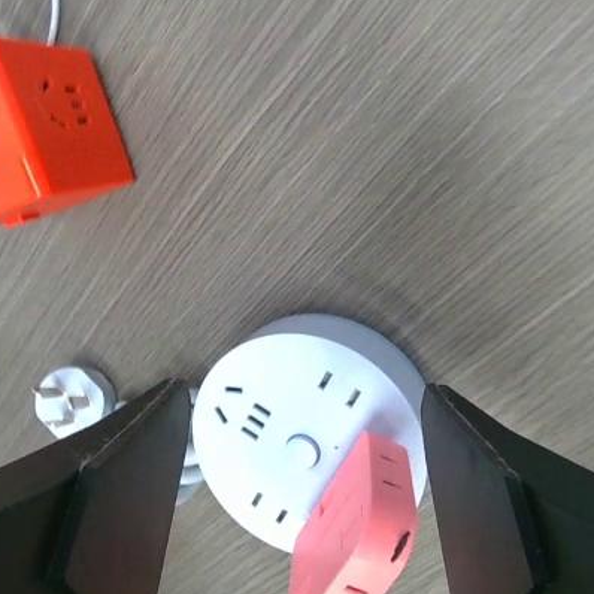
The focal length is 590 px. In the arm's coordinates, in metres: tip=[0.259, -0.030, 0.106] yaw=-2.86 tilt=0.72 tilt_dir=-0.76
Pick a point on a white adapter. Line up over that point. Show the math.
White adapter: pixel (290, 399)
Spot straight below the gripper: (406, 311)
Gap right in the picture ~ -0.036 m
Gap up in the picture ~ -0.032 m
Picture right, in the arm's axes = (cos(yaw), sin(yaw)) = (cos(-2.86), sin(-2.86)) = (-0.961, -0.278)
Picture up, in the arm's axes = (-sin(yaw), cos(yaw)) = (0.278, -0.961)
Move = gap right * picture right + gap up * picture up = -0.036 * (-0.961, -0.278) + (-0.032) * (0.278, -0.961) = (0.026, 0.041) m
Target = tip + move = (0.259, -0.030) + (0.026, 0.041) = (0.285, 0.011) m
Distance to move = sqrt(0.026**2 + 0.041**2) = 0.049 m
Lined up to begin with (within 0.02 m)? 0.049 >= 0.02, so no
